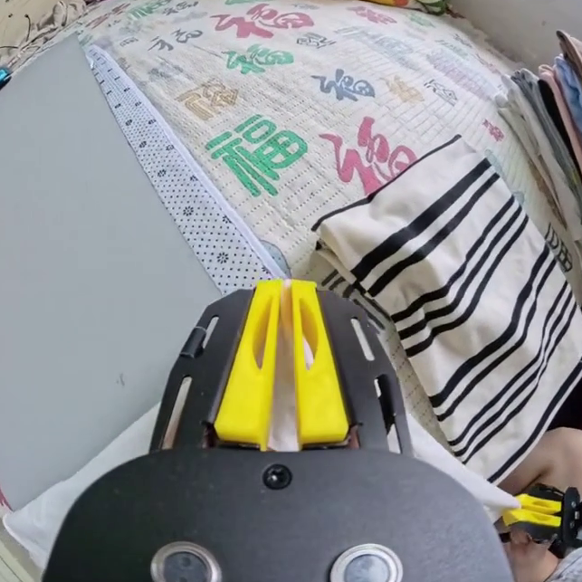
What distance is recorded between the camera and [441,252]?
0.278 m

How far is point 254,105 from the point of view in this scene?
0.375 meters

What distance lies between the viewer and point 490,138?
16.40 inches

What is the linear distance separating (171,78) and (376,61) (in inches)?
19.21

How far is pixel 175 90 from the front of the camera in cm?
37.9

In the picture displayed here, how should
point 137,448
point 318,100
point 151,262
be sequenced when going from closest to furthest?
1. point 137,448
2. point 151,262
3. point 318,100

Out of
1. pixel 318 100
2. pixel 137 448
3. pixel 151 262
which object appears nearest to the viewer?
pixel 137 448

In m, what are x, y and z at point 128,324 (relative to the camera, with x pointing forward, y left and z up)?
(0.276, 0.201, -0.044)

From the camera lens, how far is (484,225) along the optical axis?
31.4 cm

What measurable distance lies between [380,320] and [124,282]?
1.095 feet

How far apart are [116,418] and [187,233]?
256 millimetres

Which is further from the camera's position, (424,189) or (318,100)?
(318,100)

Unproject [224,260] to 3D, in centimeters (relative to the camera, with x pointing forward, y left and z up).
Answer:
(30.5, 8.3, 3.7)

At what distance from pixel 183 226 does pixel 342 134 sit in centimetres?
29.8

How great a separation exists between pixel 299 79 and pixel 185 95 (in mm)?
231

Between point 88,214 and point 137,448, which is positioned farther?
point 88,214

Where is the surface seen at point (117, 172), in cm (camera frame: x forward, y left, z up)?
(32.4, 28.2, 18.9)

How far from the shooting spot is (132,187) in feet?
1.047

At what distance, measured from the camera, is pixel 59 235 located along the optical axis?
0.965 ft

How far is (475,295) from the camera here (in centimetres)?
28.3

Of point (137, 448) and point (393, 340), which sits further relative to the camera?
point (393, 340)

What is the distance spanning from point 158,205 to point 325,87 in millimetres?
389

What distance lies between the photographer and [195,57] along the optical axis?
411 mm
